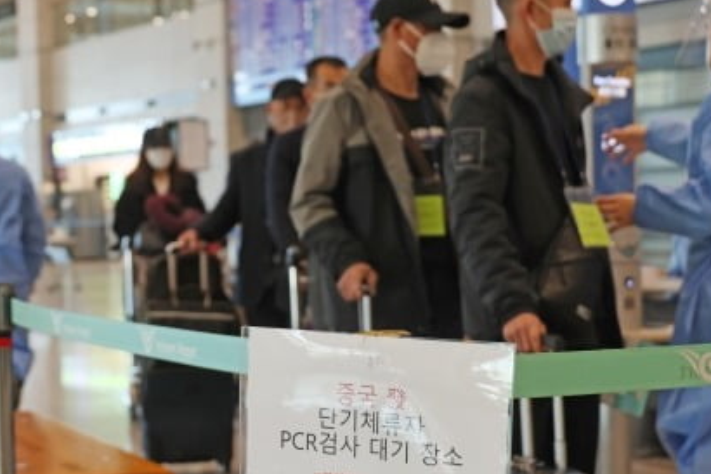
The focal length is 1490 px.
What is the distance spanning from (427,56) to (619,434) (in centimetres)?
207

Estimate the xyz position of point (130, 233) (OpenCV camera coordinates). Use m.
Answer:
(-1.14, -0.02, 7.63)

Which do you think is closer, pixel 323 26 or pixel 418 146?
pixel 418 146

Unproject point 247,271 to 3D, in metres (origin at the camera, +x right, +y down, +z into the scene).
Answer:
(-0.48, 0.16, 6.66)

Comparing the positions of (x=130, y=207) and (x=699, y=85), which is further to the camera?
(x=699, y=85)

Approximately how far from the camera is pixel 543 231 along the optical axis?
350 centimetres

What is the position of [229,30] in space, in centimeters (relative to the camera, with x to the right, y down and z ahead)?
(-154, -253, 1845)

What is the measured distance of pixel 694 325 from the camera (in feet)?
11.8

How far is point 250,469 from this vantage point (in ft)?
6.63

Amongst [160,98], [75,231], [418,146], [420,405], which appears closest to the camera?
[420,405]

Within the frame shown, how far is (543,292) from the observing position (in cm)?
342

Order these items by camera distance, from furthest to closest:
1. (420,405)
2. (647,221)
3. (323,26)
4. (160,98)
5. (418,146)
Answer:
(160,98) → (323,26) → (418,146) → (647,221) → (420,405)

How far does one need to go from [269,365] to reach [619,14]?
3971 mm

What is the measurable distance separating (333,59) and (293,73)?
34.9ft

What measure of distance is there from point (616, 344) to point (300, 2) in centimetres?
1350

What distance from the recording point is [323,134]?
13.9ft

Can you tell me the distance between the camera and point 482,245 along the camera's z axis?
3.38 m

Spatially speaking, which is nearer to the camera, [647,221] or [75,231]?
[647,221]

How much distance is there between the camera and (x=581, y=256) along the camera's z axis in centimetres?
344

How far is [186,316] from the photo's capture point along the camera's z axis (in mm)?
5864

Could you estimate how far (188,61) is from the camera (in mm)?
19813

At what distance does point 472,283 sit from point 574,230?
0.90 feet

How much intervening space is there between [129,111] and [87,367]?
11617mm
